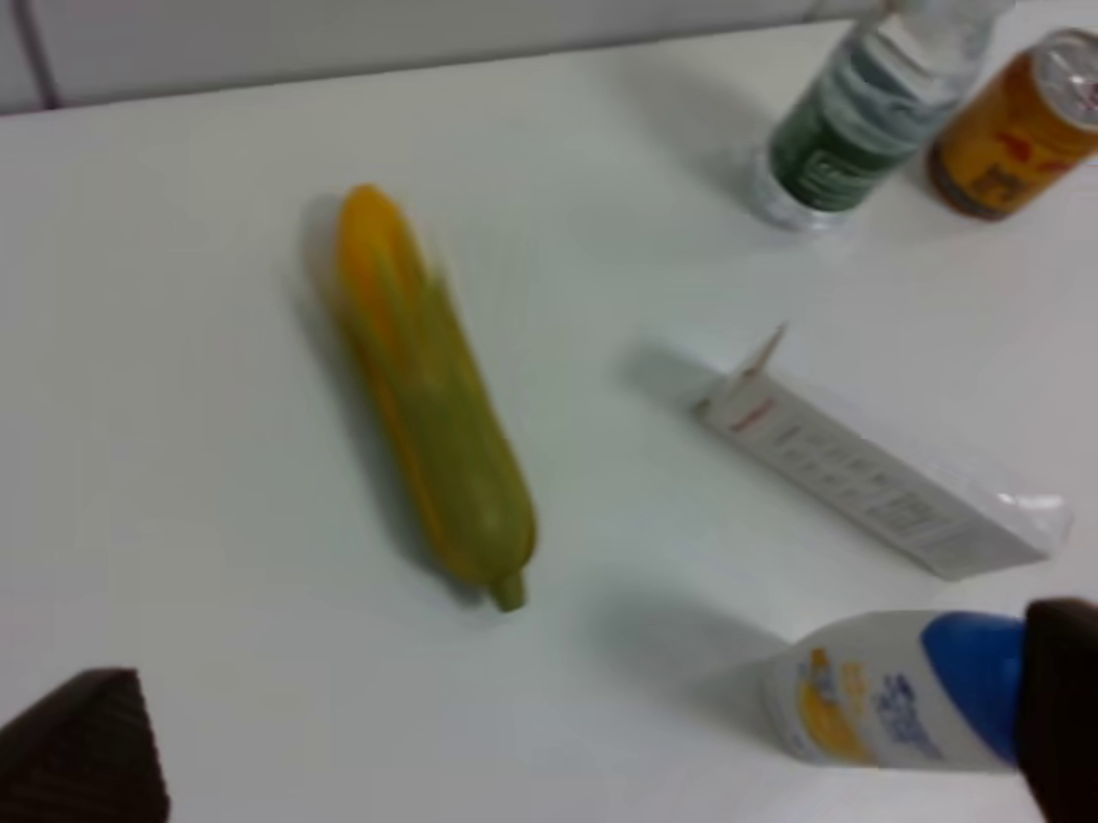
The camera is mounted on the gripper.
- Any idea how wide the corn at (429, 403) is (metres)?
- about 0.045 m
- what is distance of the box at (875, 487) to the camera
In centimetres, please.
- about 44.4 cm
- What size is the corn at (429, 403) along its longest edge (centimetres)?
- about 18.2 cm
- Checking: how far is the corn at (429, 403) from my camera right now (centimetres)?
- about 39.2 cm
